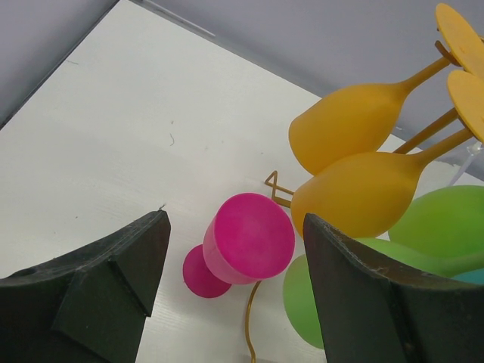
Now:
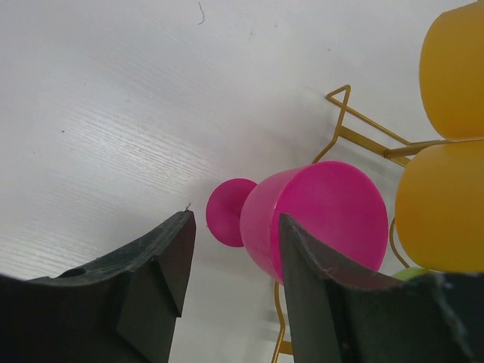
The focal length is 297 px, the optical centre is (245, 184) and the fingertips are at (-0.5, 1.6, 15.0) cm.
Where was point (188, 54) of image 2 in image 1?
[164, 163]
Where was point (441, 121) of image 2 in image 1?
[309, 166]
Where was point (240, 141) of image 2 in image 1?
[205, 216]
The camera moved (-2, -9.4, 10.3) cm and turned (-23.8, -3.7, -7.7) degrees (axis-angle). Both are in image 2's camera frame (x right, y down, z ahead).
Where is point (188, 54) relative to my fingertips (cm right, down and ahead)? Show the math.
Same point in image 1: (164, 163)
Lens distortion: small
With the camera's turn undone = (164, 163) rotated by (23.8, 3.7, 7.7) degrees = (188, 18)
Shift in y = 18 - 54 = -36 px
Pixels from centre = 18 - 184 = -166 px
Depth = (focal length * move down - pixels from centre * move ahead) / shift = (297 * (-9.4) - (-166) * 10.3) / (-36) = (-2791.8 - (-1709.8)) / (-36) = -1082 / (-36) = 30.1 cm
Right of the camera ≈ -5.8 cm
Down from the camera ≈ -13.3 cm
From the fingertips = (right, down, depth) - fingertips = (-5.8, -13.3, 30.1) - (-0.5, 1.6, 15.0) = (-5.3, -14.9, 15.1) cm
Between the fingers? no
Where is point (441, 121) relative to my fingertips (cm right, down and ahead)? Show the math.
Same point in image 1: (309, 166)
Lens distortion: small
With the camera's turn undone = (309, 166) rotated by (23.8, 3.7, 7.7) degrees = (350, 42)
Shift in x = 350 - 441 = -91 px
Pixels from centre = 350 - 245 = 105 px
Depth = (focal length * move right - pixels from centre * move ahead) / shift = (297 * (-2) - 105 * 10.3) / (-91) = (-594 - 1081.5) / (-91) = -1675.5 / (-91) = 18.4 cm
Right of the camera ≈ 12.3 cm
Down from the camera ≈ -4.0 cm
From the fingertips = (right, down, depth) - fingertips = (12.3, -4.0, 18.4) - (-0.5, 1.6, 15.0) = (12.8, -5.6, 3.4) cm
Between the fingers? no
